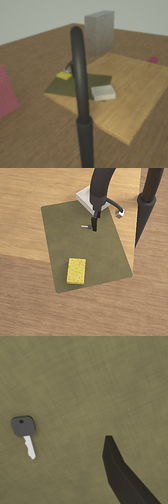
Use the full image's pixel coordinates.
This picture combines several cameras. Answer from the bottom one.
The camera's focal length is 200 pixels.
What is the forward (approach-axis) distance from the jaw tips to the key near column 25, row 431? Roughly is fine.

approx. 3 inches

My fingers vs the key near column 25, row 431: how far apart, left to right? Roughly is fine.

1 inch to the left

